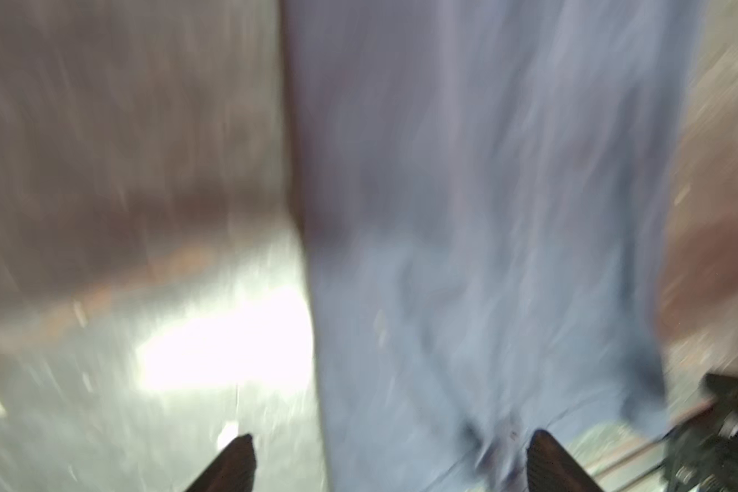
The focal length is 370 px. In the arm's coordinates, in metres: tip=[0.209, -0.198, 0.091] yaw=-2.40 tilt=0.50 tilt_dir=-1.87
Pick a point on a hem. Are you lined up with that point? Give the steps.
Hem: at (438, 458)
Spot straight below the gripper: (308, 323)
Error right in the image ≈ 0.069 m
Error up in the image ≈ -0.092 m
Image right, in the arm's axes = (cos(yaw), sin(yaw)) = (cos(-2.40), sin(-2.40)) = (-0.737, -0.675)
Image up, in the arm's axes = (-sin(yaw), cos(yaw)) = (0.675, -0.737)
Move = error right · image right + error up · image up = 0.069 · (-0.737, -0.675) + (-0.092) · (0.675, -0.737) = (-0.113, 0.021) m
Goal = tip + move = (0.209, -0.198) + (-0.113, 0.021) = (0.096, -0.177) m
Distance to move = √((-0.113)² + 0.021²) = 0.115 m
Lined up (within 0.02 m)? 0.115 ≥ 0.02, so no
